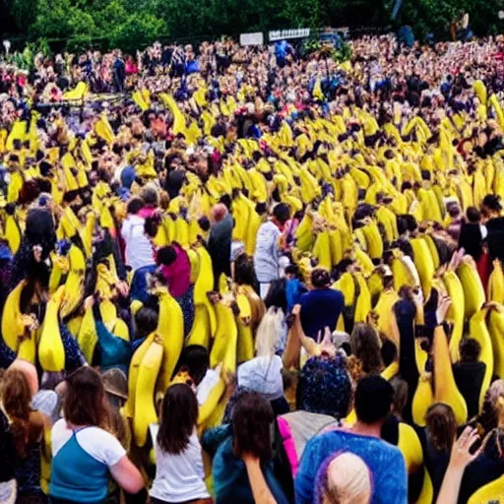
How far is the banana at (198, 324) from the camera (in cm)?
656.6
